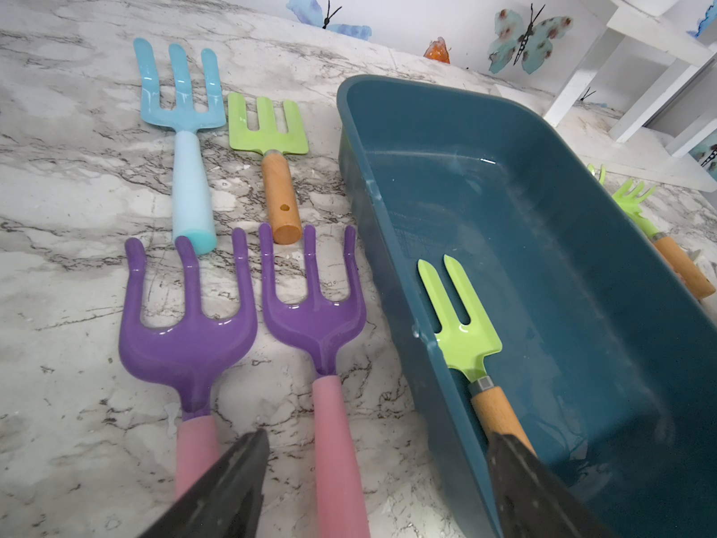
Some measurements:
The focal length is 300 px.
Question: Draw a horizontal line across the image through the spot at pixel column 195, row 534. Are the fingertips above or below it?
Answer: The fingertips appear above the spot at pixel column 195, row 534 in the image.

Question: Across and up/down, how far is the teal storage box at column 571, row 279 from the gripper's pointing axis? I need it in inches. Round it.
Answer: Shift 8 in to the right and 2 in down.

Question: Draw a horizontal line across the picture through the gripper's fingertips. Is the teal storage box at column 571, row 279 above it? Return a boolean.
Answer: True.

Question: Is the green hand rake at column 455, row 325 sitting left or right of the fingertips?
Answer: Right, as far as I can tell.

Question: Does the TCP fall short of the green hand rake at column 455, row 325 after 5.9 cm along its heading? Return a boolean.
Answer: True

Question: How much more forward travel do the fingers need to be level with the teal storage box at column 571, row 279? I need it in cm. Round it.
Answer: About 21 cm along the axis.

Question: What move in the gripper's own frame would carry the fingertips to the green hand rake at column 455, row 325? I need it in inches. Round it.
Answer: The fingertips will meet the green hand rake at column 455, row 325 after a gripper-frame move of 2 in to the right, 2 in down and 5 in forward.

